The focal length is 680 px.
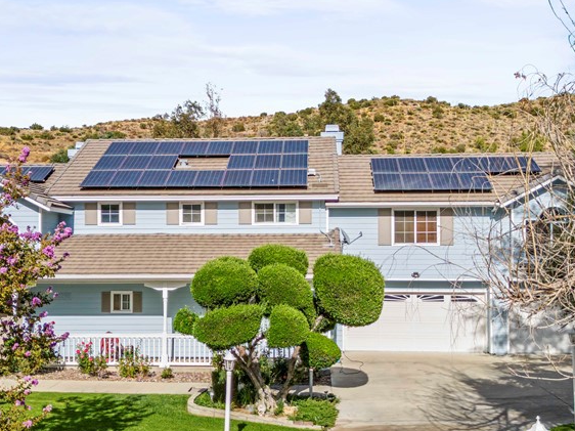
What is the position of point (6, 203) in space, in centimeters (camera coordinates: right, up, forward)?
(-368, 16, 882)

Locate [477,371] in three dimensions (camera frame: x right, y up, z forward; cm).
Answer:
(606, -498, 2205)

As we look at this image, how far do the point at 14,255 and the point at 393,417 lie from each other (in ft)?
35.1

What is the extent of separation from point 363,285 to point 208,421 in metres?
4.69

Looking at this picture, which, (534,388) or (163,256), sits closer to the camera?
(534,388)

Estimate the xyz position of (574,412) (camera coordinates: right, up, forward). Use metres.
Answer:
(6.22, -4.28, 15.04)

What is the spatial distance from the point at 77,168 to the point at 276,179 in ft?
27.2

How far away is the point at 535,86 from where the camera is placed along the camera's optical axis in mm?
9534

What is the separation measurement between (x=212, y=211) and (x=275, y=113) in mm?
50020

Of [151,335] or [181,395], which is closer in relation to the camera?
[181,395]

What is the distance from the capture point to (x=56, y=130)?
72.0 meters

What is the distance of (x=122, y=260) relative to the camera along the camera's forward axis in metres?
22.8

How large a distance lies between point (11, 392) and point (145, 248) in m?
15.1

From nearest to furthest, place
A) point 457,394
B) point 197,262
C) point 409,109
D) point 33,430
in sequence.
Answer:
point 33,430
point 457,394
point 197,262
point 409,109

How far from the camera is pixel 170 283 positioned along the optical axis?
21989 mm

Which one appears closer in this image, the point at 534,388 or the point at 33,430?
the point at 33,430

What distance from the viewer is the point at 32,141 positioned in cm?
6634

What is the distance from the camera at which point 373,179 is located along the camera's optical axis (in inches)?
1049

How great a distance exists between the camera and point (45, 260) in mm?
9058

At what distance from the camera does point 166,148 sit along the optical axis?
29.2 m

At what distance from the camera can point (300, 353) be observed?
16733 millimetres

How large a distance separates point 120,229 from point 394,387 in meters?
11.6

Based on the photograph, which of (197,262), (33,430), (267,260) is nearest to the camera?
(33,430)
